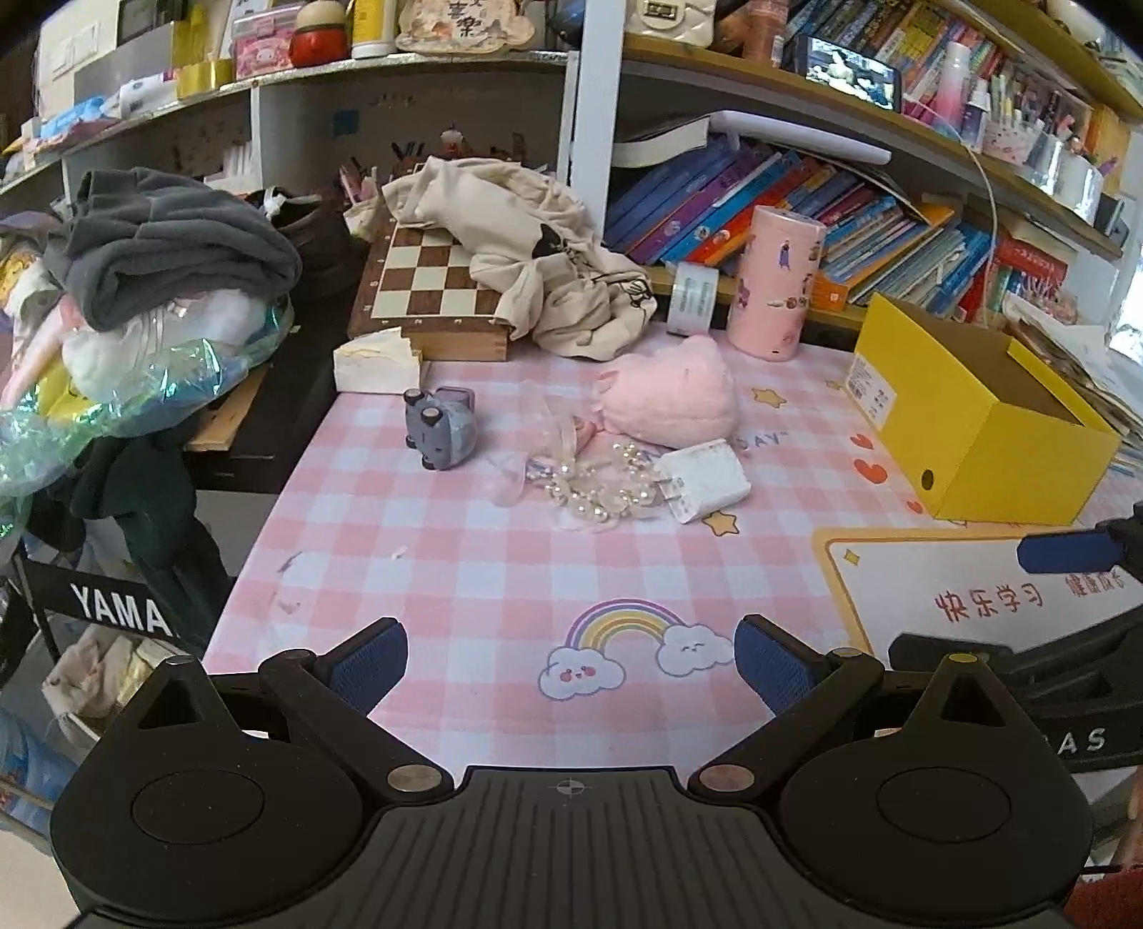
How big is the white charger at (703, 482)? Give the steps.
Physical size ≈ 4.6 cm
Opposite edges: (688, 447), (716, 511)
Size in pixels = √((716 - 688)² + (511 - 447)²) = 70 px
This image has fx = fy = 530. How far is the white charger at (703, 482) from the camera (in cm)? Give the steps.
Distance from the camera = focal length · physical size / size in pixels = 530 · 4.6 / 70 = 34.8 cm
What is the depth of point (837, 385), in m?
0.542
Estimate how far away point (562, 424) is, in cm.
38.8
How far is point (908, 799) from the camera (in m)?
0.047
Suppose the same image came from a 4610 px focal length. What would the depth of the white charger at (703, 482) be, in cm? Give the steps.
Distance from the camera = focal length · physical size / size in pixels = 4610 · 4.6 / 70 = 302.9 cm
